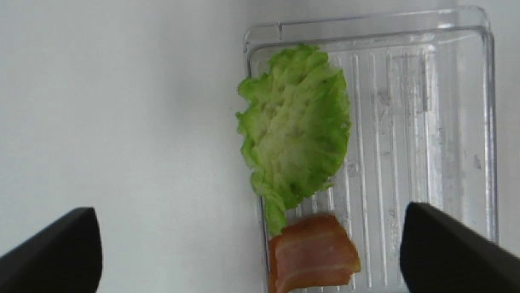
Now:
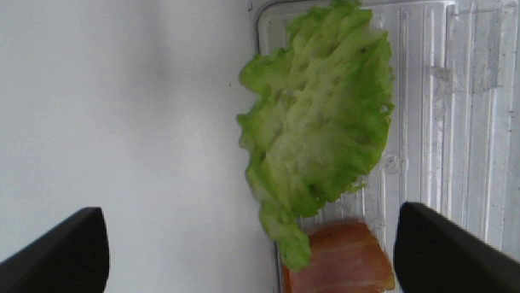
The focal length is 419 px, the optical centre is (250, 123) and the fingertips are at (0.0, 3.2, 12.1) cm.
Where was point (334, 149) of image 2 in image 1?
[308, 155]
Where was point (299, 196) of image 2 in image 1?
[282, 190]
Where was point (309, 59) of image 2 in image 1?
[285, 84]
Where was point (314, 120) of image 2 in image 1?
[291, 131]
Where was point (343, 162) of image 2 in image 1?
[315, 165]
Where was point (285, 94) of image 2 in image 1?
[268, 107]
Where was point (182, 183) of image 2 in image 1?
[192, 183]
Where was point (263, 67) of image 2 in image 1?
[253, 85]
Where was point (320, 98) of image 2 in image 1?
[295, 115]
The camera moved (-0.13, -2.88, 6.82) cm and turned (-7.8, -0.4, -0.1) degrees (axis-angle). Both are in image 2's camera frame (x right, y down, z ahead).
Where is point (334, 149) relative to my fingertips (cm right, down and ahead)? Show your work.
Same point in image 1: (308, 155)
Lens distortion: small
With the camera's turn undone = (308, 155) rotated by (7.8, 0.4, 0.1) degrees = (311, 98)
Parallax in y = 98 - 149 = -51 px
Pixels from centre = 98 - 123 = -25 px
Depth = (focal length * move down - pixels from centre * move ahead) / parallax = (419 * (-2.88) - (-25) * 6.82) / (-51) = (-1206.72 - (-170.5)) / (-51) = -1036.22 / (-51) = 20.3 cm
Right of the camera = (x - centre x) * depth / focal length = (334 - 250) * 20.3 / 419 = 4.1 cm
Down from the camera = (y - centre y) * depth / focal length = (149 - 123) * 20.3 / 419 = 1.3 cm
From the fingertips = (right, down, depth) - fingertips = (4.1, 1.3, 20.3) - (0.0, 3.2, 12.1) = (4.1, -1.9, 8.2) cm
Would the fingertips close on that exact spot? no
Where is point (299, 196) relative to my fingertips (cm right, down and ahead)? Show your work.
Same point in image 1: (282, 190)
Lens distortion: small
With the camera's turn undone = (282, 190) rotated by (7.8, 0.4, 0.1) degrees = (284, 132)
Parallax in y = 132 - 196 = -64 px
Pixels from centre = 132 - 123 = 9 px
Depth = (focal length * move down - pixels from centre * move ahead) / parallax = (419 * (-2.88) - 9 * 6.82) / (-64) = (-1206.72 - 61.38) / (-64) = -1268.1 / (-64) = 19.8 cm
Right of the camera = (x - centre x) * depth / focal length = (299 - 250) * 19.8 / 419 = 2.3 cm
Down from the camera = (y - centre y) * depth / focal length = (196 - 123) * 19.8 / 419 = 3.4 cm
From the fingertips = (right, down, depth) - fingertips = (2.3, 3.4, 19.8) - (0.0, 3.2, 12.1) = (2.3, 0.2, 7.7) cm
Would the fingertips close on that exact spot? no
